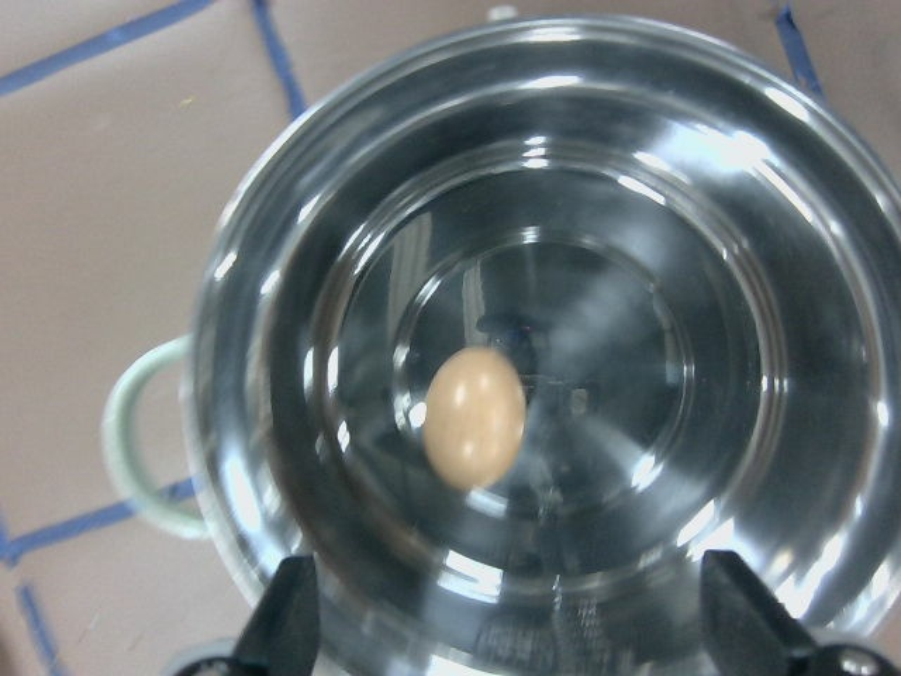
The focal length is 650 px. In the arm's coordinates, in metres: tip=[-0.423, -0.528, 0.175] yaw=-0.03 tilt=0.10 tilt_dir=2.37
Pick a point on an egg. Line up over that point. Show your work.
Egg: at (465, 451)
Where the gripper would land: (504, 461)
Gap right in the image ≈ -0.017 m
Gap up in the image ≈ 0.004 m
Image right, in the arm's axes = (cos(yaw), sin(yaw)) = (cos(-0.03), sin(-0.03)) = (1.000, -0.030)
Image up, in the arm's axes = (-sin(yaw), cos(yaw)) = (0.030, 1.000)
Move = gap right * image right + gap up * image up = -0.017 * (1.000, -0.030) + 0.004 * (0.030, 1.000) = (-0.017, 0.005) m
New position = tip + move = (-0.423, -0.528) + (-0.017, 0.005) = (-0.440, -0.523) m
Length of the move = sqrt((-0.017)^2 + 0.005^2) = 0.018 m
Lined up already (within 0.02 m)? 0.018 < 0.02, so yes
